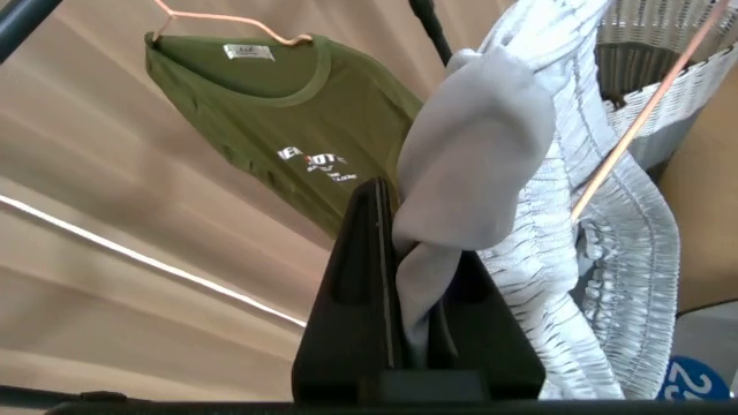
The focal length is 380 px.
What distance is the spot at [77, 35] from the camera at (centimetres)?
About 55.9 centimetres from the camera.
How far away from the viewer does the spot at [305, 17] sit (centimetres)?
Maybe 75.4 centimetres.
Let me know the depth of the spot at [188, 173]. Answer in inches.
That's 29.5 inches.
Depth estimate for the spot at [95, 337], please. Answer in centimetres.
73.5 centimetres, roughly.
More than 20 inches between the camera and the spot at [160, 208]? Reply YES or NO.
YES.
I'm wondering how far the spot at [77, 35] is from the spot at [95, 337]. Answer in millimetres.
That's roughly 559 millimetres.
